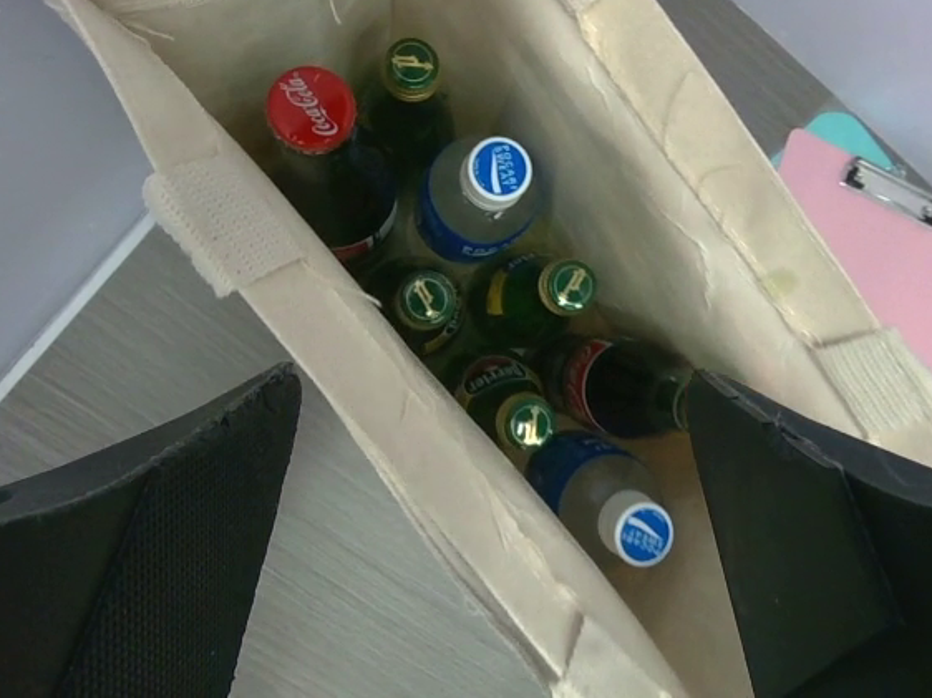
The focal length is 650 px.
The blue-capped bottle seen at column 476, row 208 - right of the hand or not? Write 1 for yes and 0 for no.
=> 0
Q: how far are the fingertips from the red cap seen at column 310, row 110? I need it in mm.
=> 113
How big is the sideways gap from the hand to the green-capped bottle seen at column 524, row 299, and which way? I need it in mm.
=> 11 right
